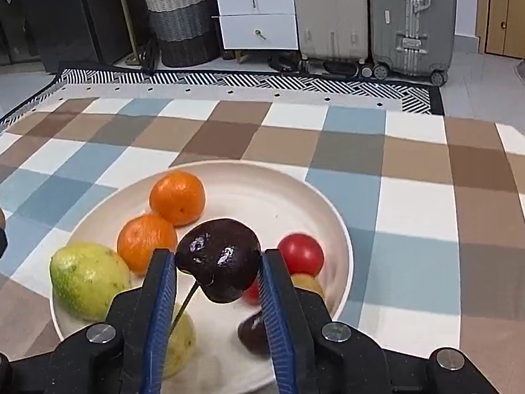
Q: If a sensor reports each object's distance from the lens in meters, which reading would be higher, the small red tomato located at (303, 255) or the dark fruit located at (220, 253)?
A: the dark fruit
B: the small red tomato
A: B: the small red tomato
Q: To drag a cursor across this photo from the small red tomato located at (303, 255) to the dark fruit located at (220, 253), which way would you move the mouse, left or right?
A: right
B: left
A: B: left
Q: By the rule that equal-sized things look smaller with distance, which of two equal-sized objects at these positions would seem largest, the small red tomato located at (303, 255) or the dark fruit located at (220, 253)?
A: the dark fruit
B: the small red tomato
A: A: the dark fruit
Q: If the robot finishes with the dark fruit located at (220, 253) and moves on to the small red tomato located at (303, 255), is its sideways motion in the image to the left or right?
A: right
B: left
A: A: right
